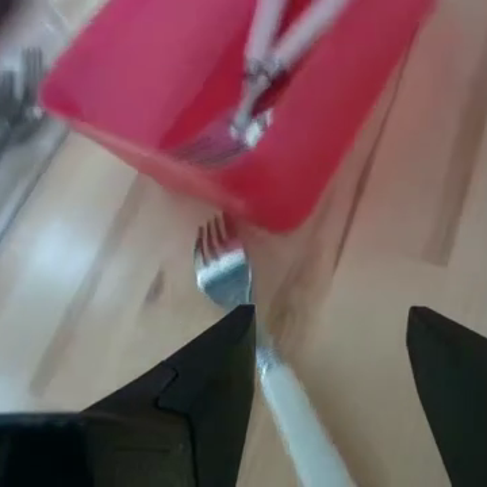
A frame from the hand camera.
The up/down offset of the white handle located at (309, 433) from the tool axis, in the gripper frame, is 6.1 centimetres down.
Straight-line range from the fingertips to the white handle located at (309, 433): 6.7 centimetres.
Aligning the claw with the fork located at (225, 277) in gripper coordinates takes 4.0 centimetres left and 2.2 centimetres down.
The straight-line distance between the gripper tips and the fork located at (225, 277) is 9.1 centimetres.
